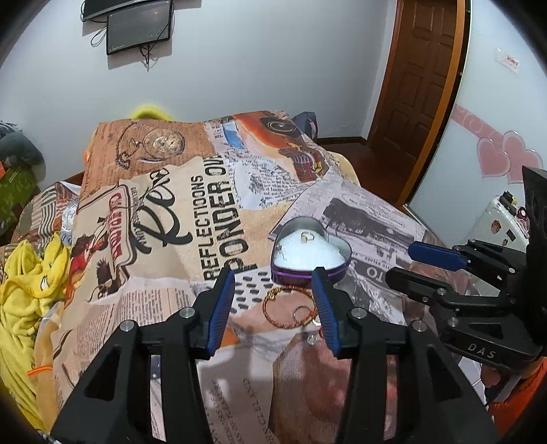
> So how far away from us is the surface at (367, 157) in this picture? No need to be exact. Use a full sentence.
The surface at (367, 157) is at a depth of 1912mm.
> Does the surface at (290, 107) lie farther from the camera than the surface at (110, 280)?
Yes
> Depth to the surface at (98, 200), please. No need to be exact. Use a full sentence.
From the look of it, the surface at (98, 200) is 371mm from the camera.
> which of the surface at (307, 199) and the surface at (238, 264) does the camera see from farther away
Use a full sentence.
Depth comparison of the surface at (307, 199) and the surface at (238, 264): the farther is the surface at (307, 199).
